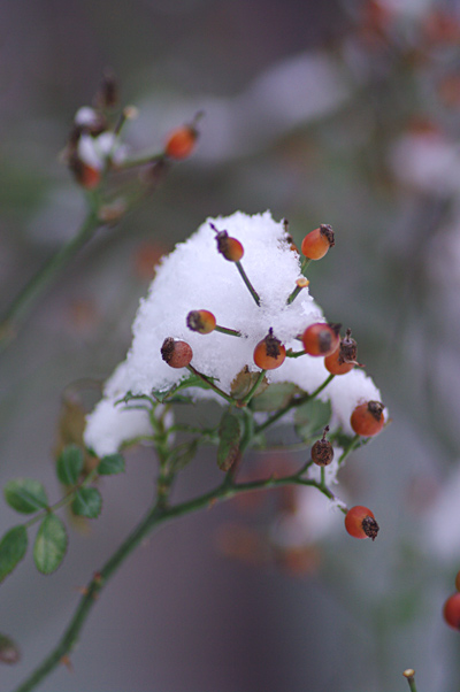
**How long does the small oval leaf at column 50, row 544 measure from end to end?**
A ruler laid along the small oval leaf at column 50, row 544 would read about 0.018 m.

**Actual length of the brown dried seed pod at column 322, row 451, please.**
The real-world length of the brown dried seed pod at column 322, row 451 comes to approximately 0.011 m.

**I need the width of the cluster of white snow at column 230, row 310.**
The cluster of white snow at column 230, row 310 measures 0.070 m across.

**Estimate the distance from the camera to the brown dried seed pod at column 322, row 451.**
The photo places the brown dried seed pod at column 322, row 451 at a depth of 0.221 m.

**Would you say the small oval leaf at column 50, row 544 is wider than 0.02 m?**
No.

**I'm curious how wide the brown dried seed pod at column 322, row 451 is.**
Edge to edge, the brown dried seed pod at column 322, row 451 spans 0.006 m.

